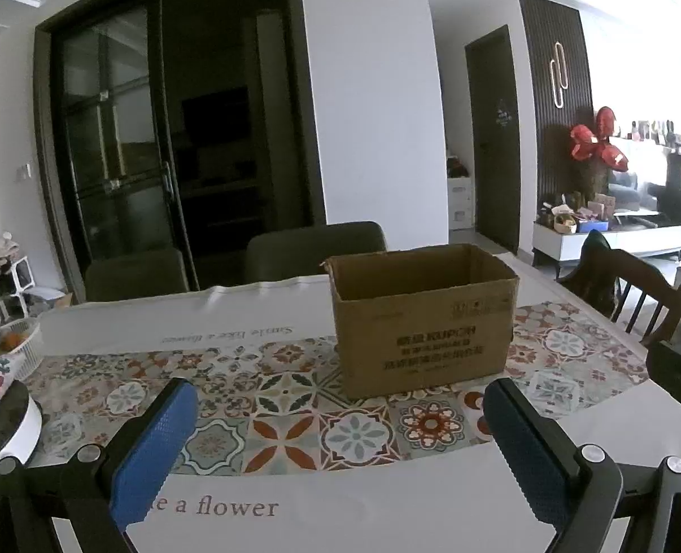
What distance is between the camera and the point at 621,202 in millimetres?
2353

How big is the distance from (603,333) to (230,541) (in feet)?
2.097

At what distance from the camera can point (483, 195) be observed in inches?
134.07

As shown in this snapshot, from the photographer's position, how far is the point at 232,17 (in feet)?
4.403

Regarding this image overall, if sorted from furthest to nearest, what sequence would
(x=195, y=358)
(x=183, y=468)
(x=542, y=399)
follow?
(x=195, y=358)
(x=542, y=399)
(x=183, y=468)

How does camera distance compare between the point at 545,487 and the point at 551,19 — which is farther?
the point at 551,19

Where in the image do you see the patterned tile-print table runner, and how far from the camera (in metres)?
[283,407], 0.439 metres

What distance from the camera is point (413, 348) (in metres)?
0.410

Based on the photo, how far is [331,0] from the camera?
1212mm

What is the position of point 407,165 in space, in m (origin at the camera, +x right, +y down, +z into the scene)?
(0.310, -0.515, 1.534)

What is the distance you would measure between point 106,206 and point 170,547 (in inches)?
73.62

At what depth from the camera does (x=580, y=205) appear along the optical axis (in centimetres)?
230.4

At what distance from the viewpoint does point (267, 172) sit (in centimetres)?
167.6

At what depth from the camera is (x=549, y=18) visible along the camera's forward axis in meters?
1.832

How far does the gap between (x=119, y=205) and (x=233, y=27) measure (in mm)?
1111

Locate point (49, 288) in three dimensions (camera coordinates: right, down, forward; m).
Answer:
(-1.729, 0.063, 1.526)

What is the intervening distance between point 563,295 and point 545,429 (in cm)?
69.6

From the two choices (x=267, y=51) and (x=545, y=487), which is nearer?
(x=545, y=487)
